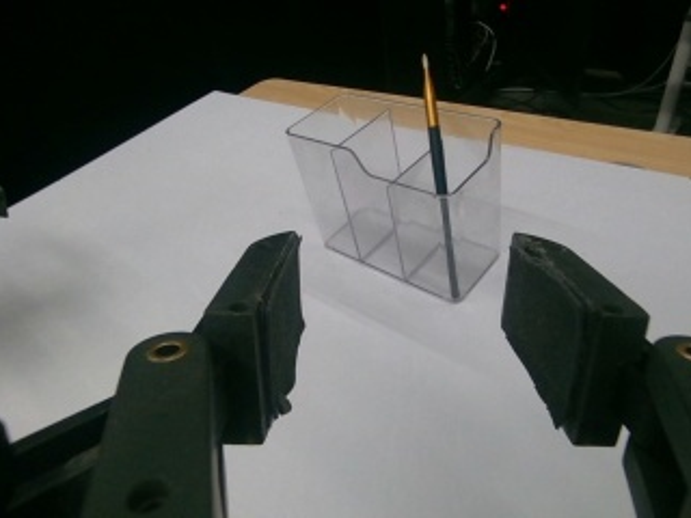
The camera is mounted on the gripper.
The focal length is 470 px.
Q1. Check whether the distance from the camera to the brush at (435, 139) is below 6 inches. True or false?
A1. False

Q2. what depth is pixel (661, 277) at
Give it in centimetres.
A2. 28.2 centimetres

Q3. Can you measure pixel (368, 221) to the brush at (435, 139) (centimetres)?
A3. 6.7 centimetres

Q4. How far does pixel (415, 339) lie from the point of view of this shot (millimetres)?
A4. 290 millimetres

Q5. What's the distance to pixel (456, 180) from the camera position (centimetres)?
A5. 31.1 centimetres

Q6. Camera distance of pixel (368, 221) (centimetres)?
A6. 30.9 centimetres

